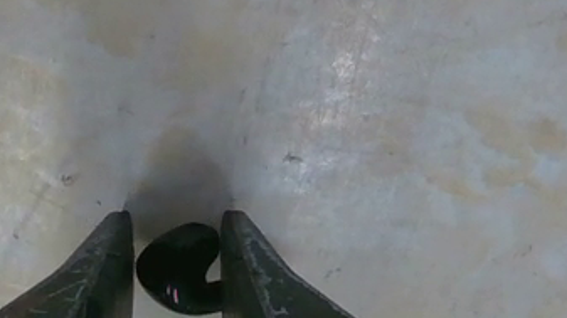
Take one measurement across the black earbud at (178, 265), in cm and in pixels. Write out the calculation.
Real span: about 1.8 cm
Opposite edges: (177, 228), (180, 312)
Apparent span = sqrt((180 - 177)^2 + (312 - 228)^2) = 84 px
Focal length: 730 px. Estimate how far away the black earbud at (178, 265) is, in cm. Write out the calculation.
Distance = focal length * real span / apparent span = 730 * 1.8 / 84 = 15.6 cm
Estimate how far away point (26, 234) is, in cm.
15.1
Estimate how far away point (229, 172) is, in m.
0.149
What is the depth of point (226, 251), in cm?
14.6
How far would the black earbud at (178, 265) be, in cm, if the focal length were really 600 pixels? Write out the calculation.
Distance = focal length * real span / apparent span = 600 * 1.8 / 84 = 12.9 cm
